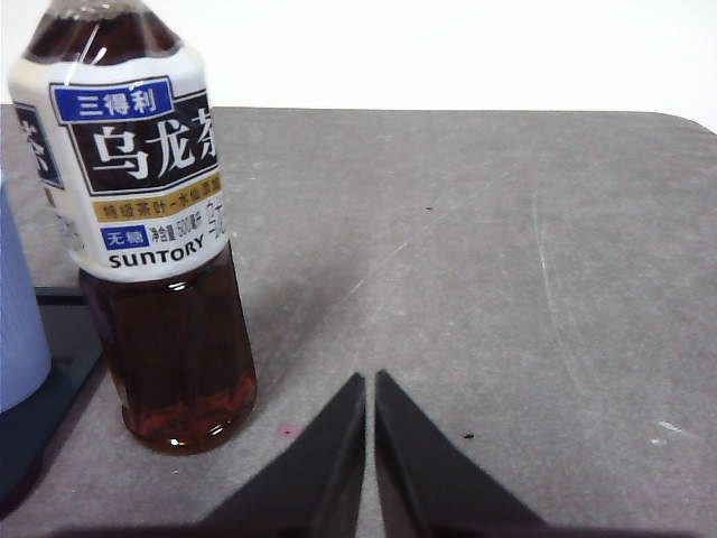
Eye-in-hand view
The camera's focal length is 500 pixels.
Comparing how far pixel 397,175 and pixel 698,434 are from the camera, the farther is pixel 397,175.
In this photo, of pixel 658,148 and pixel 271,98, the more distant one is pixel 271,98.
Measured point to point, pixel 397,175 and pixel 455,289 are 20 cm apart.
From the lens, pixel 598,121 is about 66 cm away.
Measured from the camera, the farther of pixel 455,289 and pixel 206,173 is pixel 455,289.
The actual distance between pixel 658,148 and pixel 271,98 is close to 48 cm.
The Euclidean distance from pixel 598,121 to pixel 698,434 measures 51 cm.
